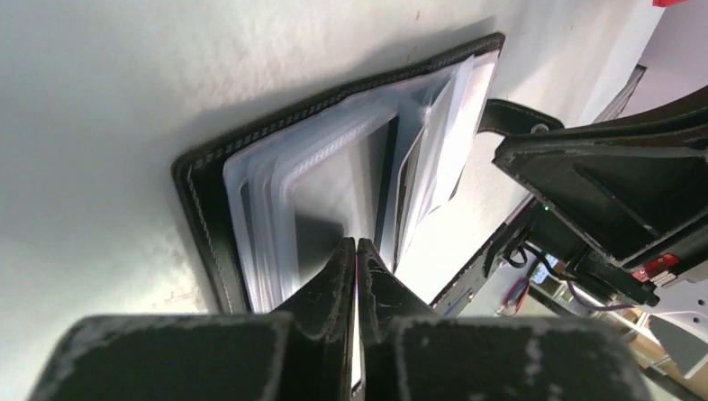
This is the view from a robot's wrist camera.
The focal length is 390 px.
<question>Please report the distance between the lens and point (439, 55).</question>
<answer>It's 15.6 cm away.</answer>
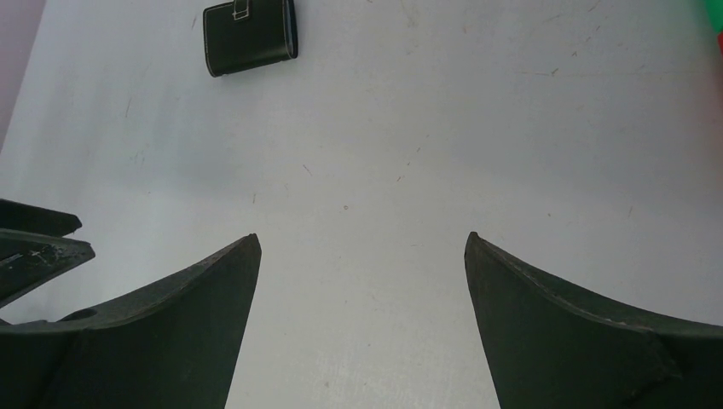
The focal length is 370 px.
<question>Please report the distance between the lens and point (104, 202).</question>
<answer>It's 46.2 cm away.</answer>
